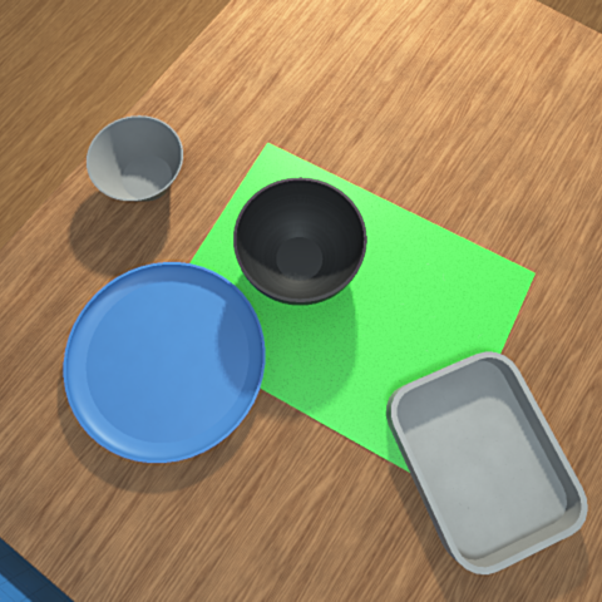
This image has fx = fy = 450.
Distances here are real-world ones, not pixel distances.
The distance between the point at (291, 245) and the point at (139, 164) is 24.2cm.
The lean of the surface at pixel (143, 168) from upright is 90°.
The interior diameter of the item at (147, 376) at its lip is 23.8cm.
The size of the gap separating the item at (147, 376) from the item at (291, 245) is 2.5cm.
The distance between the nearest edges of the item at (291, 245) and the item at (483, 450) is 13.3cm.
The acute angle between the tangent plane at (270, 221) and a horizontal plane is 48°.
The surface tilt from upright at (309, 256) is 90°.
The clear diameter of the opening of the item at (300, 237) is 15.0cm.
